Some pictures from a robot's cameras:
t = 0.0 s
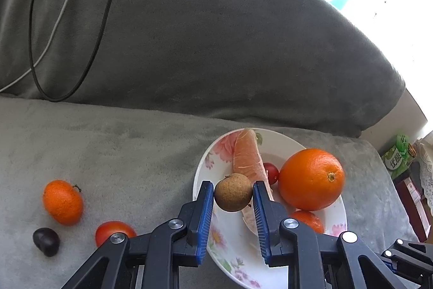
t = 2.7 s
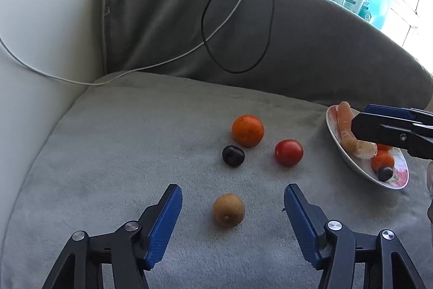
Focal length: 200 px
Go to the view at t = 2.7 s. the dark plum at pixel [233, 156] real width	24 millimeters
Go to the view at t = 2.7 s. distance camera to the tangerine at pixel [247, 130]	212 millimeters
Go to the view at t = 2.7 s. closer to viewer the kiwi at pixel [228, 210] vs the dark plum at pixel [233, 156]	The kiwi
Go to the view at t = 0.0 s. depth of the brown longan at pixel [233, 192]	117 millimeters
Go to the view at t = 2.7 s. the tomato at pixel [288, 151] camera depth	207 millimeters
